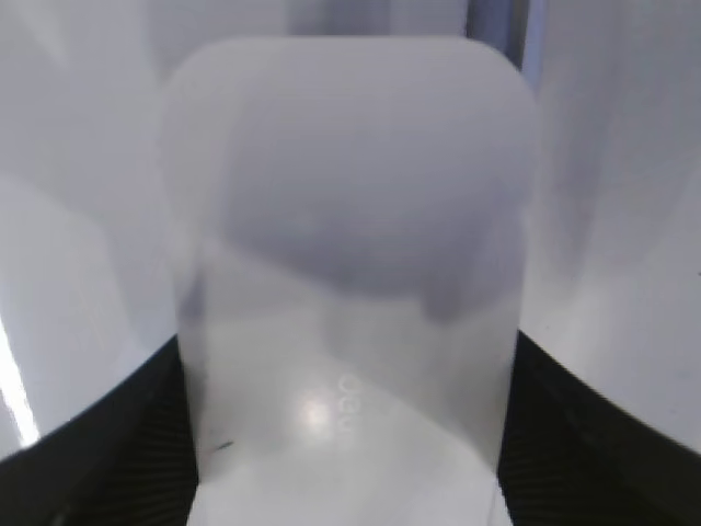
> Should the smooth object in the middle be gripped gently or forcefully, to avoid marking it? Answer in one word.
Gently
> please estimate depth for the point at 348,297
0.093 meters
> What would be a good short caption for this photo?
A pale, rounded object seen up close between two dark gripper fingers.
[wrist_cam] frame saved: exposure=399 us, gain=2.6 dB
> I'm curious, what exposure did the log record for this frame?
399 us
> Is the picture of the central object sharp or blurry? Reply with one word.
Blurry
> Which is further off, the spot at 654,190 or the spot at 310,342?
The spot at 654,190
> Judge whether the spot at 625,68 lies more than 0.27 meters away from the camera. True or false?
False
